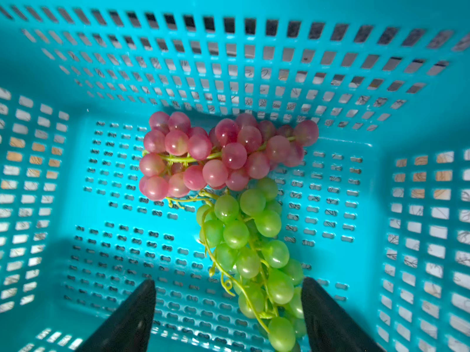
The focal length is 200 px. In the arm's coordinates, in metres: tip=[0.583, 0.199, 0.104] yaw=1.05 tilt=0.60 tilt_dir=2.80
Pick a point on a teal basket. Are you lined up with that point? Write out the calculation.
Teal basket: at (59, 74)
Spot straight below the gripper: (234, 262)
Offset right in the image ~ -0.138 m
Offset up in the image ~ 0.133 m
Image right, in the arm's axes = (cos(yaw), sin(yaw)) = (cos(1.05), sin(1.05)) = (0.498, 0.867)
Image up, in the arm's axes = (-sin(yaw), cos(yaw)) = (-0.867, 0.498)
Move = offset right * image right + offset up * image up = -0.138 * (0.498, 0.867) + 0.133 * (-0.867, 0.498) = (-0.184, -0.053) m
New position = tip + move = (0.583, 0.199) + (-0.184, -0.053) = (0.399, 0.146) m
Length of the move = sqrt((-0.184)**2 + (-0.053)**2) = 0.191 m
Lined up (within 0.02 m)? 0.191 >= 0.02, so no
